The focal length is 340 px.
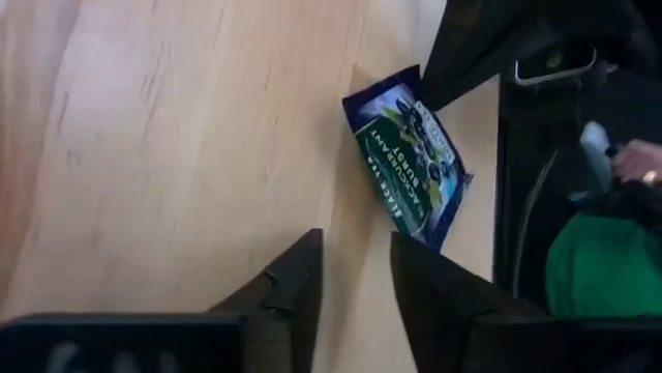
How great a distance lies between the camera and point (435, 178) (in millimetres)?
131

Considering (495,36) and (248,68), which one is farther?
(495,36)

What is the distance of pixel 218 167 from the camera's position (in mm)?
89

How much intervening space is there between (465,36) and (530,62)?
0.103m

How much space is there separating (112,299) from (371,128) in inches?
3.39

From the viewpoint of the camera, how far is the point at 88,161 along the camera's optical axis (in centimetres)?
7.1

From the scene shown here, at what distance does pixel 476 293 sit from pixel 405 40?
0.407 ft

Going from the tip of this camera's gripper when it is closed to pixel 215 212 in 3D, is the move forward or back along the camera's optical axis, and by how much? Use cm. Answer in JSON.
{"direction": "back", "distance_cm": 2.2}

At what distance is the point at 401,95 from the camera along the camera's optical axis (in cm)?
12.9

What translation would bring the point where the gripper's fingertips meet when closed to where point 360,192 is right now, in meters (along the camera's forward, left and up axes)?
(0.016, 0.000, 0.018)

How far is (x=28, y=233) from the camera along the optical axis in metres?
0.064

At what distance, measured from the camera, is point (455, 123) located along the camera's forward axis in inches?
6.93

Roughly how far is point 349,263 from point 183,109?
73 millimetres

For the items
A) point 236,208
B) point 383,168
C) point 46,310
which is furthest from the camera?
point 383,168

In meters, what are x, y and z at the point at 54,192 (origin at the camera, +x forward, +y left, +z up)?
(0.067, 0.056, 0.000)

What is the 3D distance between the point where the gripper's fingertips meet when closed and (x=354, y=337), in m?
0.035

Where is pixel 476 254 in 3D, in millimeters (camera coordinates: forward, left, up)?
(182, -78, -35)

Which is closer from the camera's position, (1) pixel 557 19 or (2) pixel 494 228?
(1) pixel 557 19

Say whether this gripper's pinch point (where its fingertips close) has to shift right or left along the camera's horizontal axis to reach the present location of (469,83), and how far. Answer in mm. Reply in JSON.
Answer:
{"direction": "right", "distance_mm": 46}

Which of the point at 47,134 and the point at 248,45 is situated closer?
the point at 47,134

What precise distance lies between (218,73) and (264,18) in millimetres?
27

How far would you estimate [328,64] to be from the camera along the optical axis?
122 millimetres

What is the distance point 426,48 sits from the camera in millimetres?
160

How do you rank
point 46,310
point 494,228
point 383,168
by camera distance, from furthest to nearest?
point 494,228
point 383,168
point 46,310

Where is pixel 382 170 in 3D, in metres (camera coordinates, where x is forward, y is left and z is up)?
(0.112, -0.016, 0.006)

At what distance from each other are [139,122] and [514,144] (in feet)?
0.710

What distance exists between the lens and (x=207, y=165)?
0.285ft
